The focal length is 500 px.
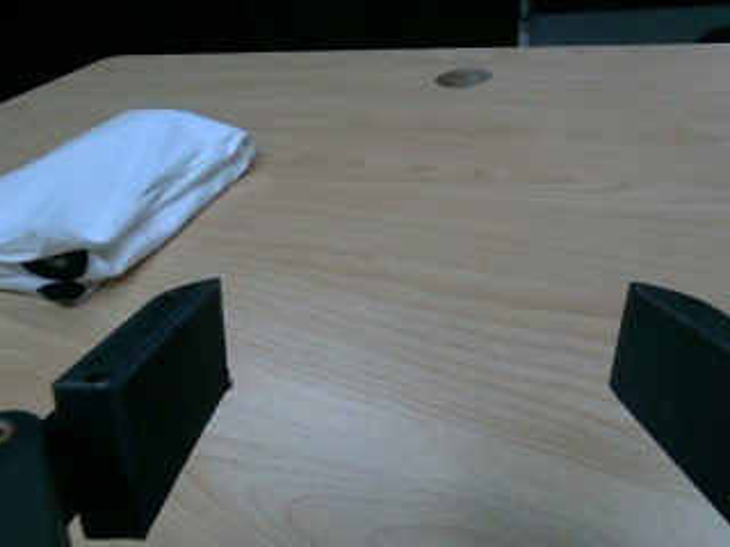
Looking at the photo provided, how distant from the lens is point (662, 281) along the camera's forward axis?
0.696ft

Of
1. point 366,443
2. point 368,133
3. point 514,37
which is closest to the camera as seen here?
point 366,443

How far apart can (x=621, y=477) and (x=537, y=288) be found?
0.294ft

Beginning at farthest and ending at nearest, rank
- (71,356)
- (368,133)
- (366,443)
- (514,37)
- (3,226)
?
(514,37)
(368,133)
(3,226)
(71,356)
(366,443)

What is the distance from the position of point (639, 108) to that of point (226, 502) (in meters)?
0.35

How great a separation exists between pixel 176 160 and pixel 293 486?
0.24 m

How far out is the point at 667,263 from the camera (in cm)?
22.1

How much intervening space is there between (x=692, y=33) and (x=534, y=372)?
1.84 m

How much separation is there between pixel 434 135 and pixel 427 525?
275mm

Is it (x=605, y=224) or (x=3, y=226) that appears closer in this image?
(x=605, y=224)

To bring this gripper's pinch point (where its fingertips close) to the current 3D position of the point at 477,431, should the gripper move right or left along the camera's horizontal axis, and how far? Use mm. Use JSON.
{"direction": "right", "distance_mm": 29}

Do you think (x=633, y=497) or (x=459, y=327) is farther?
(x=459, y=327)

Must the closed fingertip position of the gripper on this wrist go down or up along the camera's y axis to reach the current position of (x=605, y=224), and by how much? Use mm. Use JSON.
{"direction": "up", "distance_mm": 31}

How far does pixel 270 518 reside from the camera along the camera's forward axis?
15.9 cm

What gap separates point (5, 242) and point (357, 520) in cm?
23.2

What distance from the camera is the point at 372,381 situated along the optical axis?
196 mm

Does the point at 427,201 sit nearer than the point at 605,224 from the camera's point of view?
No

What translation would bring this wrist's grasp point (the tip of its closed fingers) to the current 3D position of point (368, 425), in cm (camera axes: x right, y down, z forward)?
(-0.9, 4.9, 6.9)

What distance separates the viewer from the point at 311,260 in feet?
0.86

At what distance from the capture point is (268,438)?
7.21 inches

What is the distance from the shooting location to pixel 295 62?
557mm

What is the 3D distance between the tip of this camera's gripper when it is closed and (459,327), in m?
0.10

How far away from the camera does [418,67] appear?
0.48m

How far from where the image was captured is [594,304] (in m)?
0.21

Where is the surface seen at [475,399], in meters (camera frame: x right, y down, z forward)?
(0.041, 0.047, 0.182)

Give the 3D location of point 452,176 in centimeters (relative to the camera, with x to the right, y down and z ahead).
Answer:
(5.5, -6.1, 30.9)

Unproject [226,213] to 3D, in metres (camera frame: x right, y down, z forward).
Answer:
(-0.087, -0.038, 0.317)
